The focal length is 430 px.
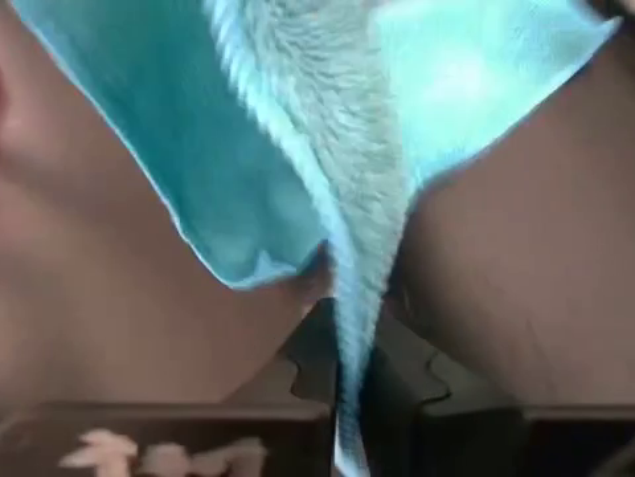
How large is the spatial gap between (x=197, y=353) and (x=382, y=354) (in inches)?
7.90

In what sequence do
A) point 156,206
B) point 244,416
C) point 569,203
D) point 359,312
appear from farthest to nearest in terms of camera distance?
point 156,206 → point 569,203 → point 359,312 → point 244,416

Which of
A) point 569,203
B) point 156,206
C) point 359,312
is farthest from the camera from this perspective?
point 156,206

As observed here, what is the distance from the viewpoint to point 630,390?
185 mm

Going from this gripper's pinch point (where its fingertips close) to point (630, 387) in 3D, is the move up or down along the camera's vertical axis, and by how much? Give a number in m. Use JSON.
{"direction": "down", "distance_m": 0.044}

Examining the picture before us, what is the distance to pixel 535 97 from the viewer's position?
222mm

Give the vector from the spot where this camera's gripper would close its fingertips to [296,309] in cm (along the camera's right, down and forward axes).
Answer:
(-1.7, 2.0, 12.9)

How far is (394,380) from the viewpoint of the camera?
0.07 meters

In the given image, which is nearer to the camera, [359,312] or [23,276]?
[359,312]

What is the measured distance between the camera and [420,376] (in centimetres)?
6.5

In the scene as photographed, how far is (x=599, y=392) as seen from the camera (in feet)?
0.62

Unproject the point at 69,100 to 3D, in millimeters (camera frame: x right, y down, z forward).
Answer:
(-198, -110, 331)

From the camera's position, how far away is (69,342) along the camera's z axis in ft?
0.92

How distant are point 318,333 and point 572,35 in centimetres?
22.5

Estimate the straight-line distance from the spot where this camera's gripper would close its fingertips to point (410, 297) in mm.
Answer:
120

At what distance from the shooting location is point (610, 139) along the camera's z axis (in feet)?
0.68

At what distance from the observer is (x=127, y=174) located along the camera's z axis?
0.973ft

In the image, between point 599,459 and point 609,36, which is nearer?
point 599,459

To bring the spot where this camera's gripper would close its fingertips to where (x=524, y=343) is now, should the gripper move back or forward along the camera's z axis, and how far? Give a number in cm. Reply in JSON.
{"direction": "forward", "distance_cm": 9.2}

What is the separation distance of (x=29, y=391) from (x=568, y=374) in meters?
0.33

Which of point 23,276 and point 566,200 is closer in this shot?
point 566,200

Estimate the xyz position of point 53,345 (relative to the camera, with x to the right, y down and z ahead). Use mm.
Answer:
(-182, 73, 284)

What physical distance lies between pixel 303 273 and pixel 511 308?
0.349 ft

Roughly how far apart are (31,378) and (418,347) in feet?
1.02

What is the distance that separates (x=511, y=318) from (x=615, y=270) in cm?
4.9

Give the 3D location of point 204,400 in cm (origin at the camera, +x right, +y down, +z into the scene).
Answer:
(-6.6, 9.4, 24.3)

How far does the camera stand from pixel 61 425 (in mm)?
33
